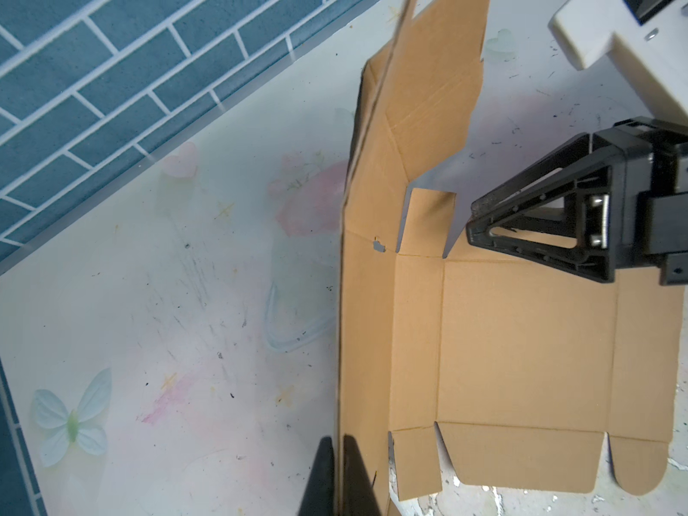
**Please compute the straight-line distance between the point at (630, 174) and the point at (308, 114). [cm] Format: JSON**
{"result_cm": 33.4}

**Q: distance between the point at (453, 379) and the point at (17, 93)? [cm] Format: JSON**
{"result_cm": 50.0}

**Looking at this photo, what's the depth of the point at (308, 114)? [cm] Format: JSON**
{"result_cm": 38.9}

